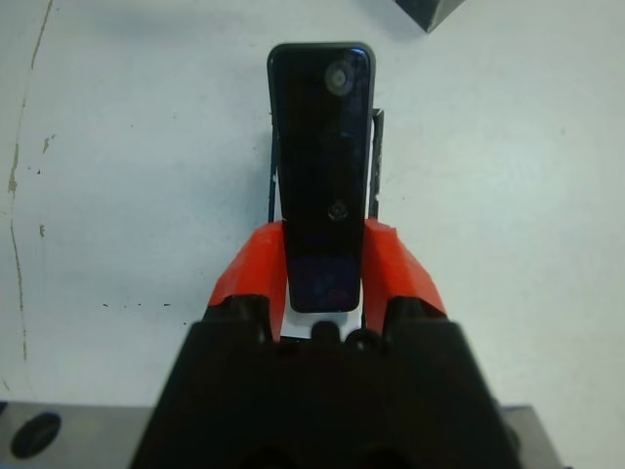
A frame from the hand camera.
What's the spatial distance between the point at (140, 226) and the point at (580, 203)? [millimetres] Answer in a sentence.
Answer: The point at (140, 226) and the point at (580, 203) are 222 mm apart.
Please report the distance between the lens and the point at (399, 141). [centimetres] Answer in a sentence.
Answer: From the lens, the point at (399, 141) is about 14.3 cm away.
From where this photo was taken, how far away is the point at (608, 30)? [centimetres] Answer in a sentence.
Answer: In camera coordinates, the point at (608, 30) has a depth of 13.2 cm.
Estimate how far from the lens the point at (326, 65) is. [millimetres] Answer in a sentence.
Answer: The camera sees the point at (326, 65) at a depth of 87 mm.
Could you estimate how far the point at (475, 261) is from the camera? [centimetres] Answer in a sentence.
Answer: The estimated depth of the point at (475, 261) from the camera is 14.3 cm.
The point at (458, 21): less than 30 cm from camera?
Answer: yes
